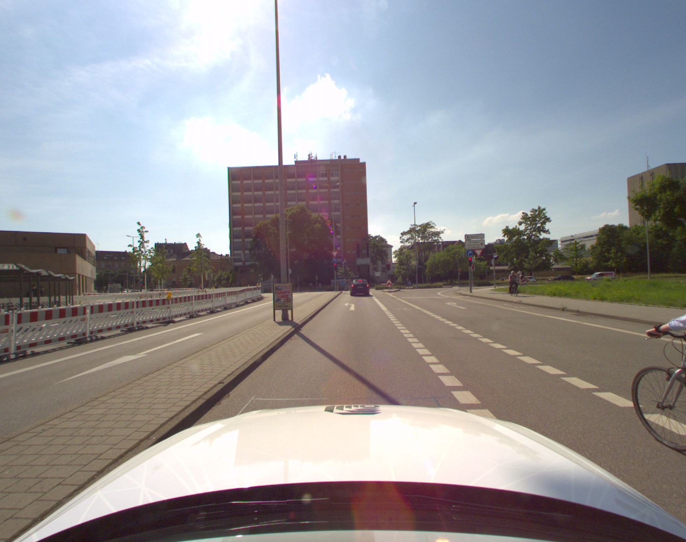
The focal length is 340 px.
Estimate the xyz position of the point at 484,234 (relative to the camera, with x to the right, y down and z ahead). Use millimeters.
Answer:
(12596, -3169, 29715)

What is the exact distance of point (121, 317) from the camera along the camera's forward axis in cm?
1892

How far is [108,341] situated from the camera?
31.8ft

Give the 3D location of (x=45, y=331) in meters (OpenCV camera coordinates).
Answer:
(-10.78, 2.17, 12.33)

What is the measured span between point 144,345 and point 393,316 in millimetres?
8624

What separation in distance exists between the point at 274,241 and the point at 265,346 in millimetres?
69897

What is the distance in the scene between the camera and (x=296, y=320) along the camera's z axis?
449 inches

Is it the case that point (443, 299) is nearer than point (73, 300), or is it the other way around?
point (443, 299)

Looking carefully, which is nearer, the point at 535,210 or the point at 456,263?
the point at 456,263

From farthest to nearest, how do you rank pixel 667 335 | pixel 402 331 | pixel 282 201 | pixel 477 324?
pixel 282 201 > pixel 477 324 > pixel 402 331 > pixel 667 335

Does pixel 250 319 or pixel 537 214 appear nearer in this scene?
pixel 250 319

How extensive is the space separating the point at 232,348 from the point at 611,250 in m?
83.3

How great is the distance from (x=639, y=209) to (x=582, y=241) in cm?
4386

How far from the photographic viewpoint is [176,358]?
19.7ft

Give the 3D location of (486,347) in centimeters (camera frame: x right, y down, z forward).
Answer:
(317, 166, 735)

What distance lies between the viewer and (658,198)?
2902 centimetres

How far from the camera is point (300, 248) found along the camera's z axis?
256 feet

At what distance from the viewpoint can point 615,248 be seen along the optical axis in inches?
2297

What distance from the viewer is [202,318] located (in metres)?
15.4

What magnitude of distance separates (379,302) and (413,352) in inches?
567

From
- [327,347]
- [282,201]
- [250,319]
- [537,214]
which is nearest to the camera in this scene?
[327,347]

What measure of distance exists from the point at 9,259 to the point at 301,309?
2770cm

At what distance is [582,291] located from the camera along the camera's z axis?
1949 cm
